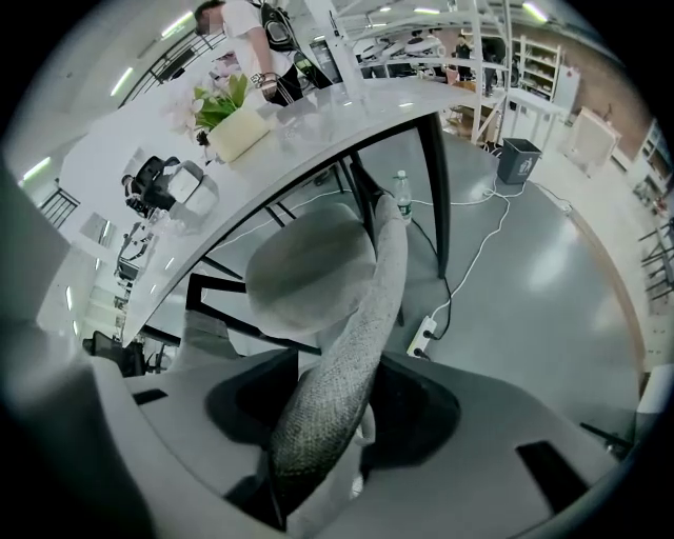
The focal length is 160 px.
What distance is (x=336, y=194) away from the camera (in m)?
1.161

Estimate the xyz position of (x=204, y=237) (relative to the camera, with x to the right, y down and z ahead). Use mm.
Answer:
(-141, -39, 144)

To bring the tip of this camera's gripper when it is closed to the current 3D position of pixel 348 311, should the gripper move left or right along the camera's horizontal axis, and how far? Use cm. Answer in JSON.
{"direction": "right", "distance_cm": 4.1}

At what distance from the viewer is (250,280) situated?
0.503 metres

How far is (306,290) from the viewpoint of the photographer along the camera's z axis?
413mm

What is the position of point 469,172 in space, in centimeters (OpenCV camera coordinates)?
(99.0, -73.6, 83.4)

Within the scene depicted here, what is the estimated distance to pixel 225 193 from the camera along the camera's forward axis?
6.88 inches

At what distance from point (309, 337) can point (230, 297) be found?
0.807 m

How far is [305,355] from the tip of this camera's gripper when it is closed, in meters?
0.788

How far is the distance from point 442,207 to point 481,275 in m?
0.555

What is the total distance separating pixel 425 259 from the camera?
743 mm

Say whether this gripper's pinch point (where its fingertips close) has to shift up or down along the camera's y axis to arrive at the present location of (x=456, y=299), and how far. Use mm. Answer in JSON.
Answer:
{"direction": "down", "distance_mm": 71}

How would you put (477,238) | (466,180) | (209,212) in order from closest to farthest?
(209,212), (477,238), (466,180)

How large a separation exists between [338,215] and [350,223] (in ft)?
0.181

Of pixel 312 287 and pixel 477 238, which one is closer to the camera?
pixel 312 287

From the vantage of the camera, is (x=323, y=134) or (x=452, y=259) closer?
(x=323, y=134)

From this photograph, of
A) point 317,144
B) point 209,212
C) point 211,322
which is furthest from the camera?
point 211,322

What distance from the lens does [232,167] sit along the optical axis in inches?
9.06

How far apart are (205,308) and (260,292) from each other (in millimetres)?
167

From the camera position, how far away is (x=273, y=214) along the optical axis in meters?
0.825

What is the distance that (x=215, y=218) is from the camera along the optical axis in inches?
5.96

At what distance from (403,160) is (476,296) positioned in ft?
3.748

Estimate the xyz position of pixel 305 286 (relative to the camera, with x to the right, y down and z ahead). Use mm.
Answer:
(-74, 38, 418)

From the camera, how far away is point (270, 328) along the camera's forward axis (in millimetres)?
420

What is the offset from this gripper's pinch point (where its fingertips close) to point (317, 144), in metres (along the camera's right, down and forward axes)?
(-0.009, -0.180, 0.026)

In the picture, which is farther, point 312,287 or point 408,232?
point 408,232

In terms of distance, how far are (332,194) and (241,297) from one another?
106.3 centimetres
